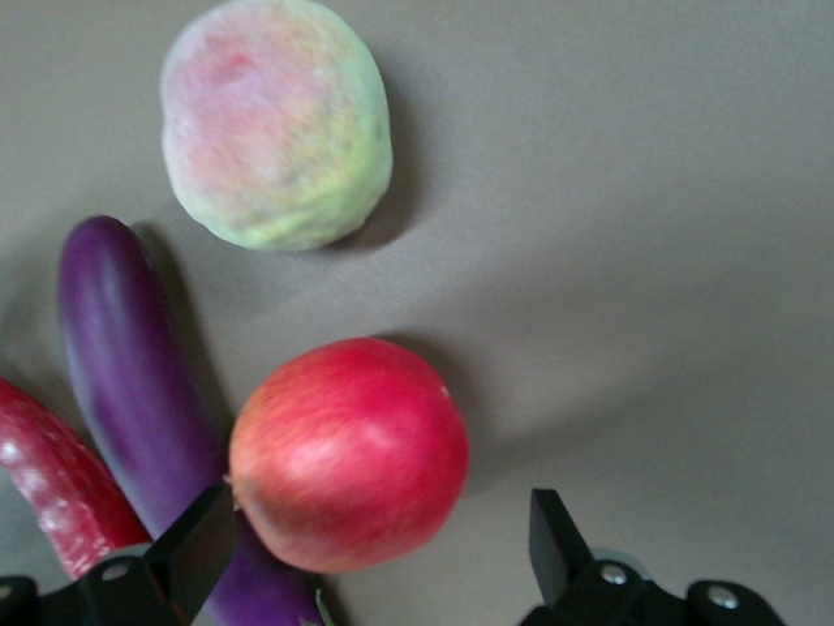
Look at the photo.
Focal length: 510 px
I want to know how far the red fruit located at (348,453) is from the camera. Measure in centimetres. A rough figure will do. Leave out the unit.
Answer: 15
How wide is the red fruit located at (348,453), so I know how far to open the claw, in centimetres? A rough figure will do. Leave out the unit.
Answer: 8
